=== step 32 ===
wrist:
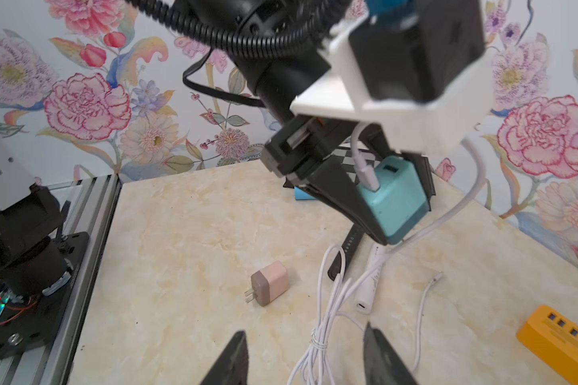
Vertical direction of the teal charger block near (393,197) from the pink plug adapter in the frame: up
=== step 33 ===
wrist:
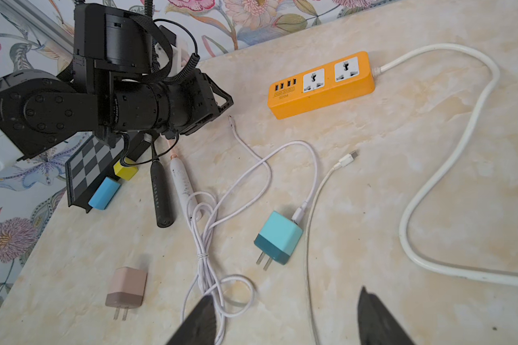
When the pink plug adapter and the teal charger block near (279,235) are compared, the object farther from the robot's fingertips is the pink plug adapter.
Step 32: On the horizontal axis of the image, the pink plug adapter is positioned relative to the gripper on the left.
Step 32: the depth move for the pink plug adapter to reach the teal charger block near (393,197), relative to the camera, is closer
